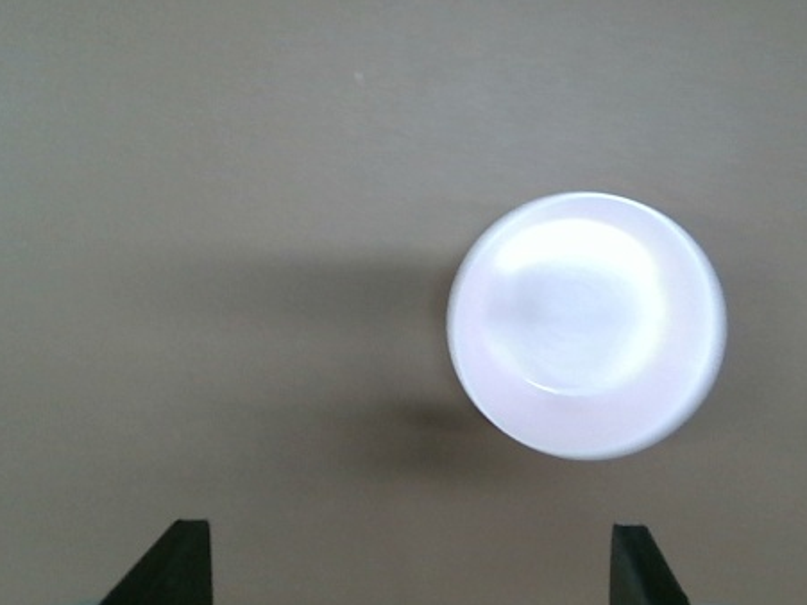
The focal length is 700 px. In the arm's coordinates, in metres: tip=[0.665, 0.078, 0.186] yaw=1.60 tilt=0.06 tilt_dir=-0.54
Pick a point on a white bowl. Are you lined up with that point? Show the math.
White bowl: at (587, 308)
Spot straight below the gripper: (448, 346)
Offset right in the image: about 0.071 m
Offset up in the image: about 0.018 m
Image right, in the arm's axes = (cos(yaw), sin(yaw)) = (cos(1.60), sin(1.60)) = (-0.029, 1.000)
Image up, in the arm's axes = (-sin(yaw), cos(yaw)) = (-1.000, -0.029)
Move = offset right * image right + offset up * image up = 0.071 * (-0.029, 1.000) + 0.018 * (-1.000, -0.029) = (-0.020, 0.070) m
Target = tip + move = (0.665, 0.078) + (-0.020, 0.070) = (0.645, 0.148) m
Distance to move = sqrt((-0.020)^2 + 0.070^2) = 0.073 m
Lined up (within 0.02 m)? 0.073 >= 0.02, so no
